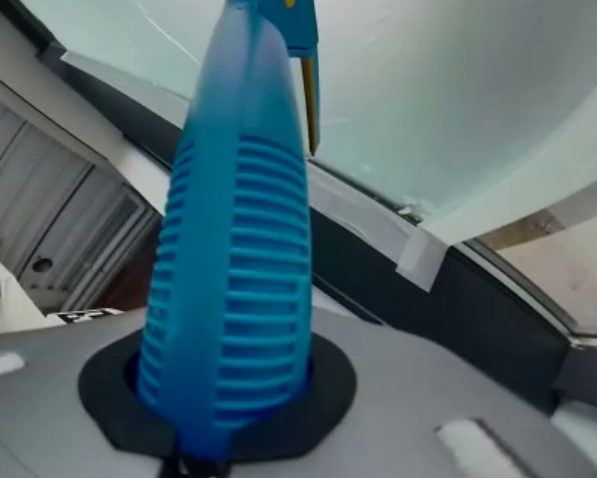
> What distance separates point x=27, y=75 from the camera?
0.452 m
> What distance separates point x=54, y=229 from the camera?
1.428 m
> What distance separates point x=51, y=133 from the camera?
0.837 m
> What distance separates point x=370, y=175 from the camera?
0.261 m
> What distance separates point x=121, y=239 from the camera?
1.936 m
